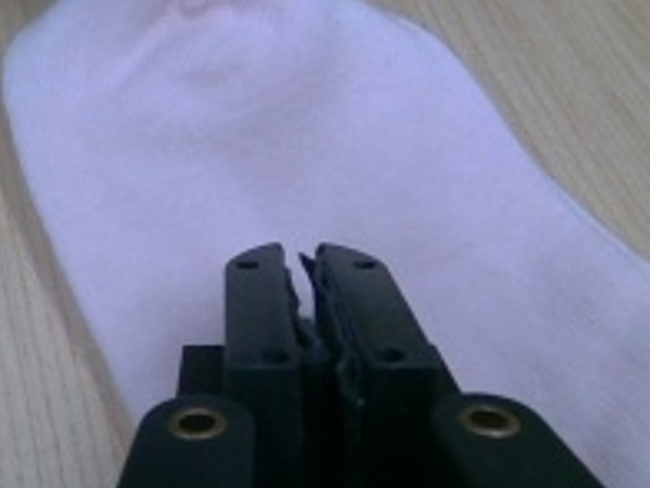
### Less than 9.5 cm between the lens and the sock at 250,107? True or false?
false

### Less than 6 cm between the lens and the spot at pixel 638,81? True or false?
false

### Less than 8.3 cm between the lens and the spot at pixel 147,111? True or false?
false

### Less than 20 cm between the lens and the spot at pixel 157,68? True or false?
true

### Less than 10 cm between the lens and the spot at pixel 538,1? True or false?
false

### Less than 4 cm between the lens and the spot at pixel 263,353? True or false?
false

